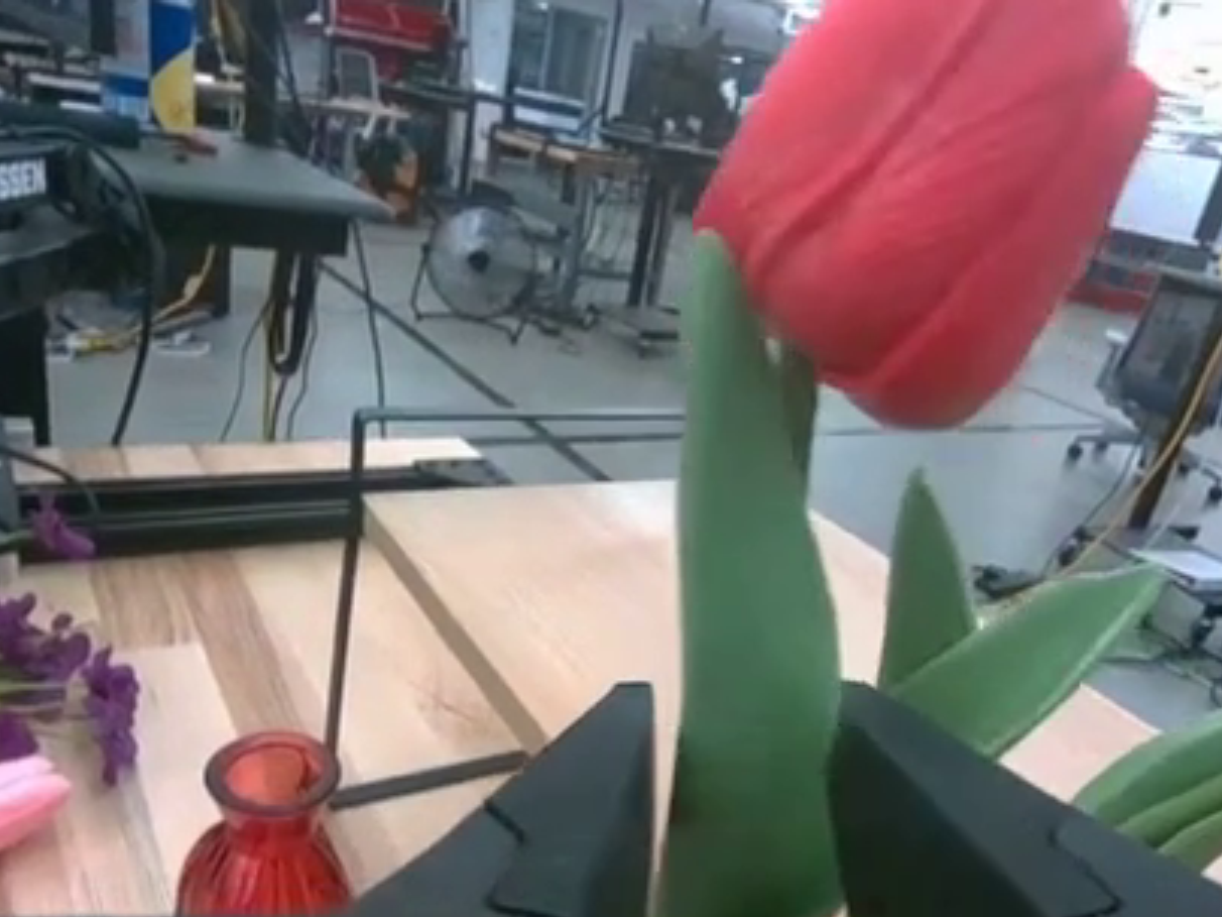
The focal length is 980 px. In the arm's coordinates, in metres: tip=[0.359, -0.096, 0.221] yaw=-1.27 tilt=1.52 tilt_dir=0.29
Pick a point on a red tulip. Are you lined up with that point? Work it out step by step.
Red tulip: pixel (933, 183)
Spot straight below the gripper: (741, 715)
Offset right in the picture ~ 0.002 m
Offset up in the picture ~ -0.004 m
Picture right, in the arm's axes = (cos(yaw), sin(yaw)) = (cos(-1.27), sin(-1.27)) = (0.296, -0.955)
Picture up, in the arm's axes = (-sin(yaw), cos(yaw)) = (0.955, 0.296)
Move = offset right * picture right + offset up * picture up = 0.002 * (0.296, -0.955) + (-0.004) * (0.955, 0.296) = (-0.003, -0.003) m
Target = tip + move = (0.359, -0.096) + (-0.003, -0.003) = (0.356, -0.099) m
Distance to move = sqrt((-0.003)**2 + (-0.003)**2) = 0.004 m
Lined up (within 0.02 m)? 0.004 < 0.02, so yes
